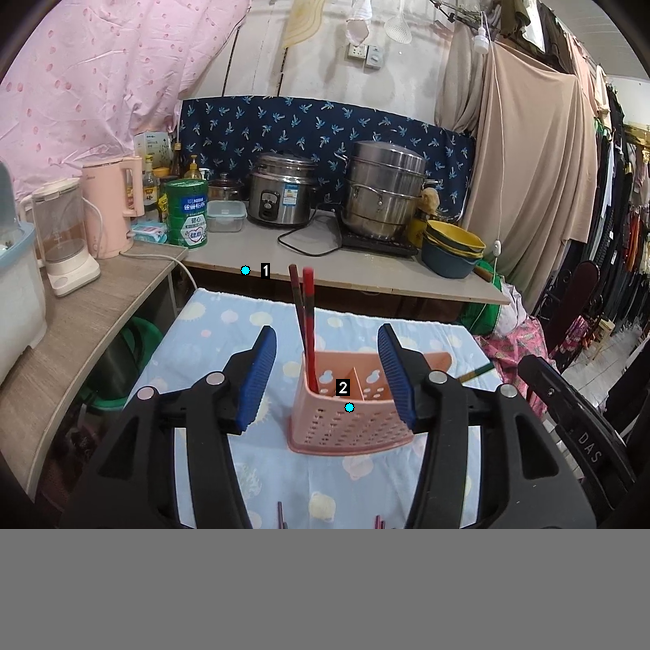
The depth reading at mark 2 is 8.0 in.
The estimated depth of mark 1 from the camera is 24.1 in.
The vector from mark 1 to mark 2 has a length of 19.0 in.
